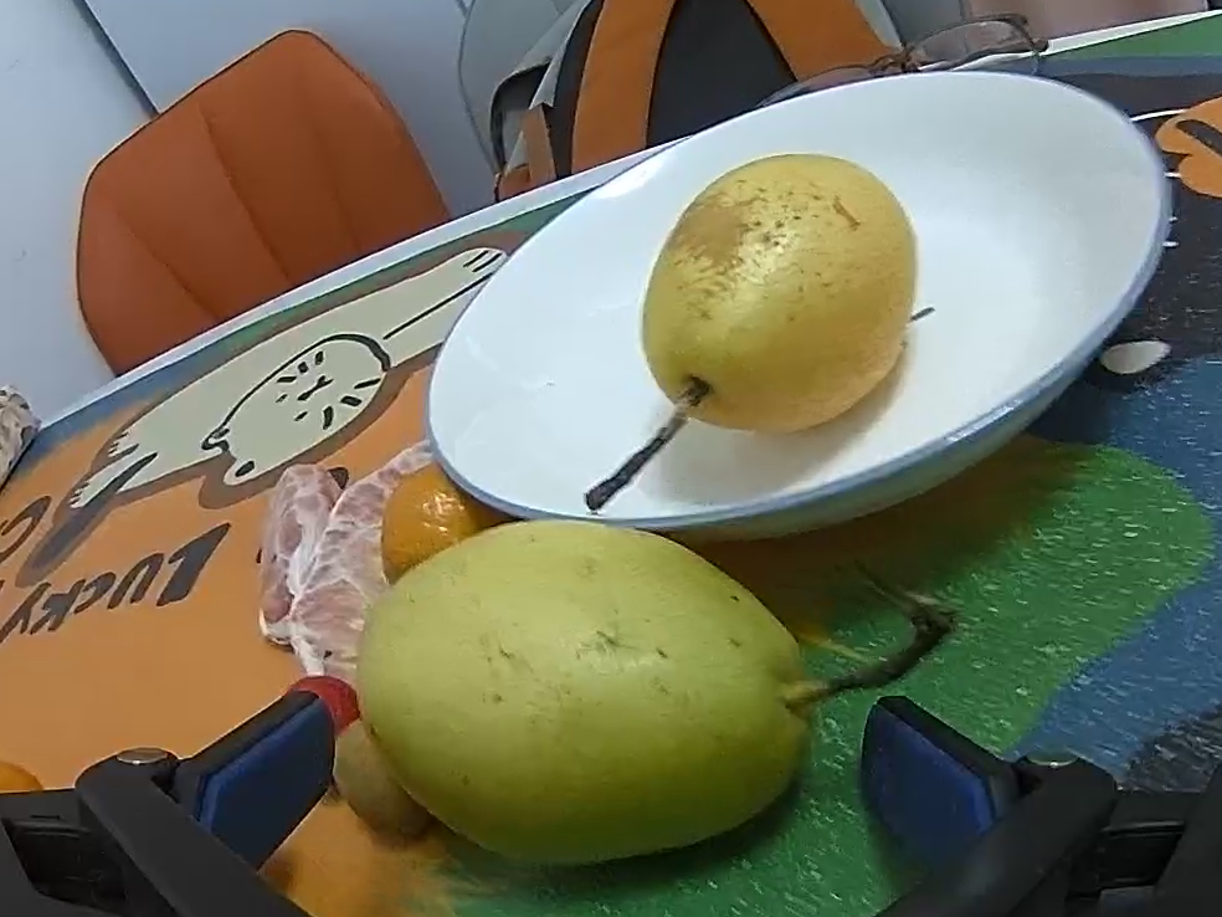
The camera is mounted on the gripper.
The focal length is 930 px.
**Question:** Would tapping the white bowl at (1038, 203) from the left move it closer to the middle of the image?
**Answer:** No

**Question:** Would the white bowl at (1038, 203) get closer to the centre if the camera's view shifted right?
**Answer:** Yes

